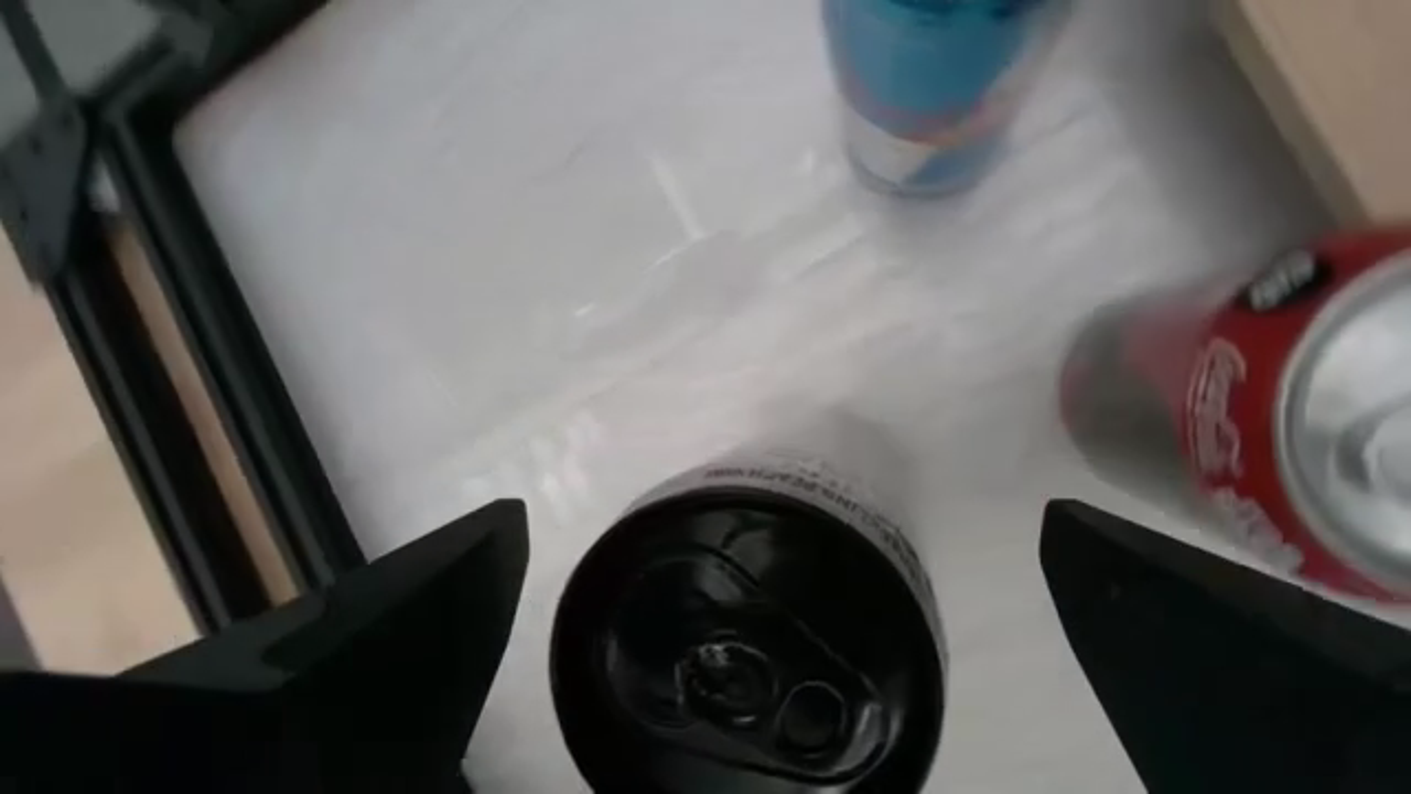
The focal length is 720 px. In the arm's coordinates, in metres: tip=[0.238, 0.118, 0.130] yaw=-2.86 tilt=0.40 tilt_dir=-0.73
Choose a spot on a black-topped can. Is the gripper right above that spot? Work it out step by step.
Black-topped can: pixel (746, 664)
Spot straight below the gripper: (777, 529)
Gap right in the picture ≈ -0.003 m
Gap up in the picture ≈ -0.016 m
Picture right, in the arm's axes = (cos(yaw), sin(yaw)) = (cos(-2.86), sin(-2.86)) = (-0.961, -0.278)
Picture up, in the arm's axes = (-sin(yaw), cos(yaw)) = (0.278, -0.961)
Move = gap right × picture right + gap up × picture up = -0.003 × (-0.961, -0.278) + (-0.016) × (0.278, -0.961) = (-0.002, 0.016) m
Goal = tip + move = (0.238, 0.118) + (-0.002, 0.016) = (0.236, 0.134) m
Length of the move = √((-0.002)² + 0.016²) = 0.016 m
Lined up (within 0.02 m)? 0.016 < 0.02, so yes
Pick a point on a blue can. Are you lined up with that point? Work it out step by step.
Blue can: pixel (938, 58)
Spot straight below the gripper: (777, 529)
Gap right in the picture ≈ 0.026 m
Gap up in the picture ≈ 0.081 m
Picture right, in the arm's axes = (cos(yaw), sin(yaw)) = (cos(-2.86), sin(-2.86)) = (-0.961, -0.278)
Picture up, in the arm's axes = (-sin(yaw), cos(yaw)) = (0.278, -0.961)
Move = gap right × picture right + gap up × picture up = 0.026 × (-0.961, -0.278) + 0.081 × (0.278, -0.961) = (-0.002, -0.085) m
Goal = tip + move = (0.238, 0.118) + (-0.002, -0.085) = (0.236, 0.033) m
Length of the move = √((-0.002)² + (-0.085)²) = 0.085 m
Lined up (within 0.02 m)? 0.085 ≥ 0.02, so no
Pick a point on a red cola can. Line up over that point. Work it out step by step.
Red cola can: pixel (1237, 384)
Spot straight below the gripper: (777, 529)
Gap right in the picture ≈ 0.073 m
Gap up in the picture ≈ 0.023 m
Picture right, in the arm's axes = (cos(yaw), sin(yaw)) = (cos(-2.86), sin(-2.86)) = (-0.961, -0.278)
Picture up, in the arm's axes = (-sin(yaw), cos(yaw)) = (0.278, -0.961)
Move = gap right × picture right + gap up × picture up = 0.073 × (-0.961, -0.278) + 0.023 × (0.278, -0.961) = (-0.064, -0.042) m
Goal = tip + move = (0.238, 0.118) + (-0.064, -0.042) = (0.174, 0.076) m
Length of the move = √((-0.064)² + (-0.042)²) = 0.077 m
Lined up before moving (within 0.02 m)? 0.077 ≥ 0.02, so no
